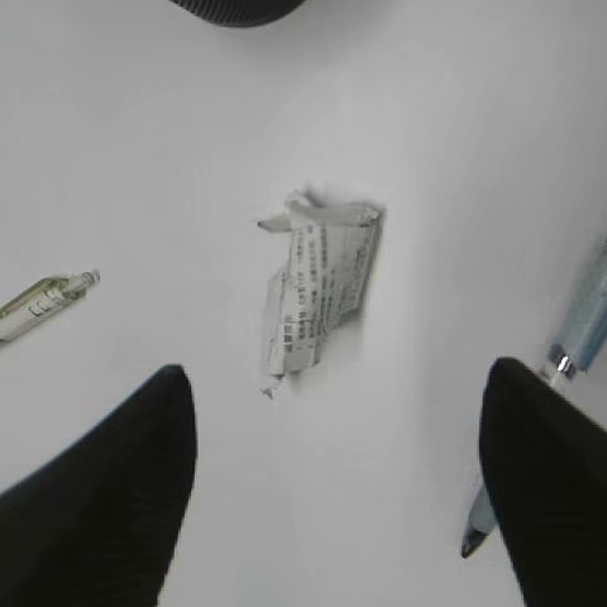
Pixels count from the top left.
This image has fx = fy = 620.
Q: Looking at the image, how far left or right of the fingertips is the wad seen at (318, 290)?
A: Just about 0.6 cm to the left.
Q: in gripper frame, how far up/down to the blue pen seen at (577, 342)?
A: Move the gripper 3.8 cm down.
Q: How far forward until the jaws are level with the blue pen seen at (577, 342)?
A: 8.9 cm or so.
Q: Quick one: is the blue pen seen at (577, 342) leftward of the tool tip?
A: no
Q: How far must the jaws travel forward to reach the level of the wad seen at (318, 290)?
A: 9.0 cm ahead.
